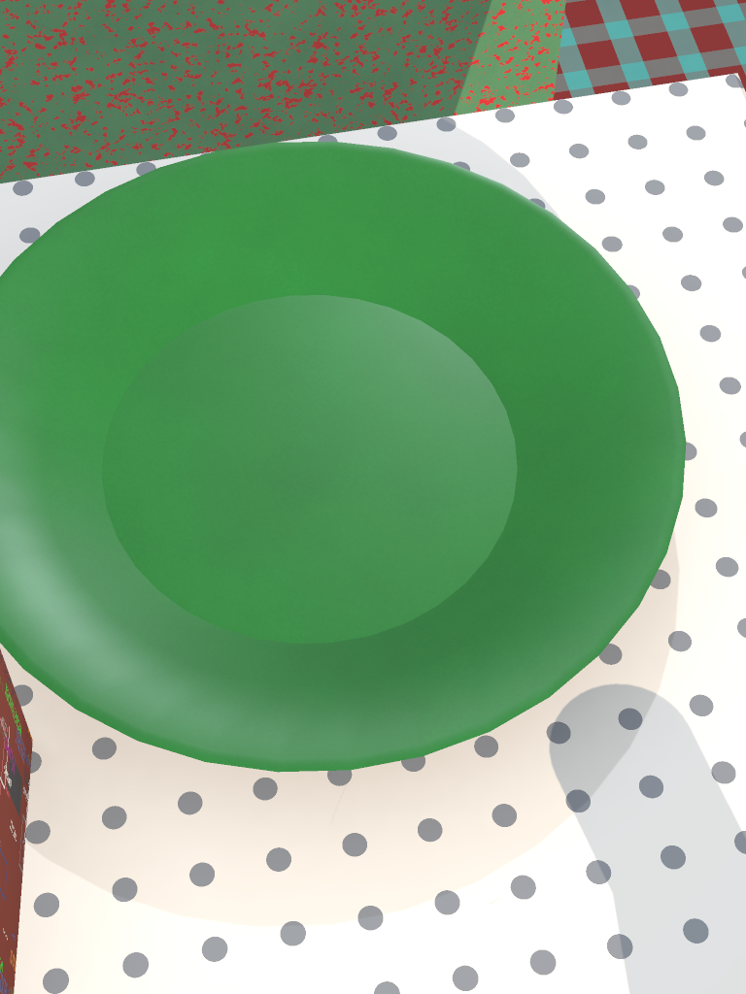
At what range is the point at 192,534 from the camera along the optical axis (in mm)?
453

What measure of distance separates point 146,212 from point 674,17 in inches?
43.23

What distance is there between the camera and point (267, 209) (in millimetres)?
495

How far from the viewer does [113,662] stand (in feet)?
1.386

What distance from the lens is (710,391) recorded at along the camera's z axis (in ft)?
1.581

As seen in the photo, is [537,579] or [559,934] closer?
[559,934]

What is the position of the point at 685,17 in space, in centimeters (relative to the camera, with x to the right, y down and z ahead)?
(25.2, -38.7, 149.7)

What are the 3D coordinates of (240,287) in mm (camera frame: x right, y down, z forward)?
(-35, -55, 491)

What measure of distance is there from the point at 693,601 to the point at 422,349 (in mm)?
97

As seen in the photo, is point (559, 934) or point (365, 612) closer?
point (559, 934)

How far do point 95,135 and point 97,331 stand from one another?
0.310 meters

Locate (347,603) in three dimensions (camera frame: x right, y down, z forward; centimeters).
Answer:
(-0.6, 2.5, 44.3)

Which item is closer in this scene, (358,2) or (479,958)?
(479,958)

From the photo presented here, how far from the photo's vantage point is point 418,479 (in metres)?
0.462

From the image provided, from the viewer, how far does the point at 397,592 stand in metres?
0.445

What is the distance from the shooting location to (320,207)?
0.496 meters

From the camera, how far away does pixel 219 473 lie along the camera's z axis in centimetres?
46.2

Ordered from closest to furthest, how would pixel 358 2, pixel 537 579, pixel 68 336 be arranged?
pixel 537 579, pixel 68 336, pixel 358 2

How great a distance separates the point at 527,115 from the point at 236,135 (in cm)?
27.4

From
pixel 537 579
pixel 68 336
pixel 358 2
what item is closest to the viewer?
pixel 537 579

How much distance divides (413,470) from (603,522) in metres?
0.051

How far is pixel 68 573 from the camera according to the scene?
1.441 feet

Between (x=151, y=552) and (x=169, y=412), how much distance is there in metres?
0.041
